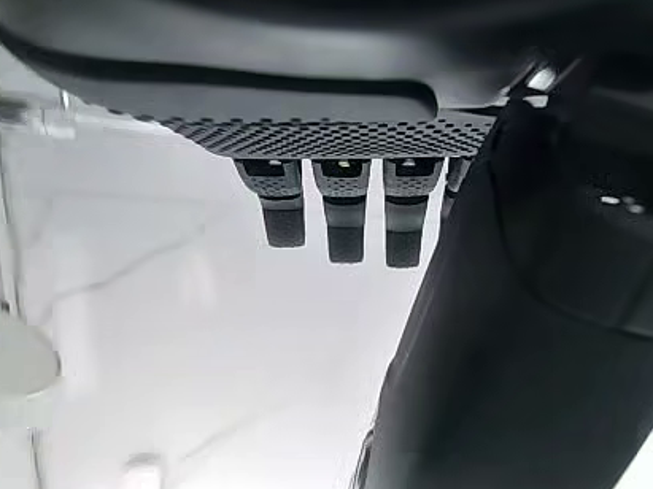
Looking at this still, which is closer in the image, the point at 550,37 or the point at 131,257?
the point at 550,37

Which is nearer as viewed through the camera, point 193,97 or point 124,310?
point 193,97

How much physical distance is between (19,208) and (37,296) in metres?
0.156

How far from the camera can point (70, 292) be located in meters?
0.876

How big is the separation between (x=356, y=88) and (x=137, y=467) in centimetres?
120.8

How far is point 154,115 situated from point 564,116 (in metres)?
0.056

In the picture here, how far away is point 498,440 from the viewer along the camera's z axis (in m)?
0.065

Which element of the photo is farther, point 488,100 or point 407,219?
point 407,219

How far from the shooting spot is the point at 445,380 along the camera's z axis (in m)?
0.066

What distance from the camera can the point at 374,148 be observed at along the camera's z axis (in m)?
0.104

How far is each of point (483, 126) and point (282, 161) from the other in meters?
0.059

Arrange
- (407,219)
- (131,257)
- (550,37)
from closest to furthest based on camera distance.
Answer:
(550,37) < (407,219) < (131,257)

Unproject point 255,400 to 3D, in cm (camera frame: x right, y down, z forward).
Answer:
(-16.3, 36.6, 115.1)

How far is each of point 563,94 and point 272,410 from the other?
3.995 feet

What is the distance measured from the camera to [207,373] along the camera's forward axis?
3.484ft

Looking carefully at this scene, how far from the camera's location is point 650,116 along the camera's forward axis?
0.163 feet

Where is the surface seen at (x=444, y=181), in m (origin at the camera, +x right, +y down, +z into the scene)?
(0.048, -0.025, 0.190)

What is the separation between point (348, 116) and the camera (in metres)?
0.072

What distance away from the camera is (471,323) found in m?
0.062

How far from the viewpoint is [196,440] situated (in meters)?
1.138

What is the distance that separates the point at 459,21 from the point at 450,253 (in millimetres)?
29

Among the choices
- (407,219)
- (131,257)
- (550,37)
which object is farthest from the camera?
(131,257)

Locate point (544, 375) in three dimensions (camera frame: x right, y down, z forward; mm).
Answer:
(28, 17, 59)
